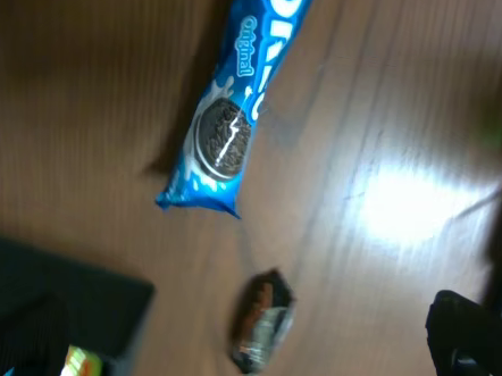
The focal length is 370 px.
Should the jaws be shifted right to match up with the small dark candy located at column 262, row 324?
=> yes
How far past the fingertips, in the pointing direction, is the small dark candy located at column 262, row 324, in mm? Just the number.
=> 126
